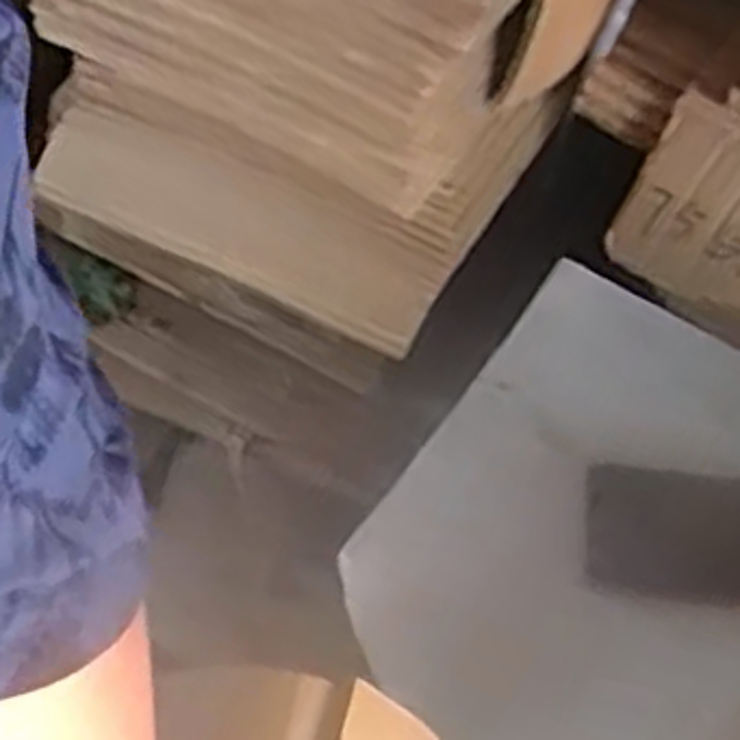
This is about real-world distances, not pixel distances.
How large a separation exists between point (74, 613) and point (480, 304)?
1.751ft

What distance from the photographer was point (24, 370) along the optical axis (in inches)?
10.52

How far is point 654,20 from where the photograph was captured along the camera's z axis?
0.756 m

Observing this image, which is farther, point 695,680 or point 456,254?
point 456,254

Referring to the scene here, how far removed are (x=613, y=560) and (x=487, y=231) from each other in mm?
235

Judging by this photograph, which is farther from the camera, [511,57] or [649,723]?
[511,57]

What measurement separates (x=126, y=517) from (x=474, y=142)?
0.498m

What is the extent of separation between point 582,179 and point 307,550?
347mm

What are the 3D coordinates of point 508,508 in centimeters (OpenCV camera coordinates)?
(7.7, 7.7, 68.5)

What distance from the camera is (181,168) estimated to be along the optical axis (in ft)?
2.624

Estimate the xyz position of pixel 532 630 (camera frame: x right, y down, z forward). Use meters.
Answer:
(0.085, 0.137, 0.646)

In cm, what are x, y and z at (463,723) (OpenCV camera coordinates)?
(4.7, 17.9, 61.9)

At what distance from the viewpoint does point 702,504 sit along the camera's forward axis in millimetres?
680

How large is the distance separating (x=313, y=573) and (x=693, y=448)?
347mm

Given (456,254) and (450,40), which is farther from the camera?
(456,254)

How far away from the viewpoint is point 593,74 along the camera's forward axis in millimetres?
765

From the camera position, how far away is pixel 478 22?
2.202ft

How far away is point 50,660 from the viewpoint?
0.296m

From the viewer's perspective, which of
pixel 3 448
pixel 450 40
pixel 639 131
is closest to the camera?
pixel 3 448

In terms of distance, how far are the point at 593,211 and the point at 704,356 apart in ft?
0.370

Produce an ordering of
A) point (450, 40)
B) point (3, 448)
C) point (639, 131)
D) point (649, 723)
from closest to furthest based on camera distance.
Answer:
point (3, 448)
point (649, 723)
point (450, 40)
point (639, 131)

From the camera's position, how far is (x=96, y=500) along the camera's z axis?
292mm

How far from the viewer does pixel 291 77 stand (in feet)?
2.418
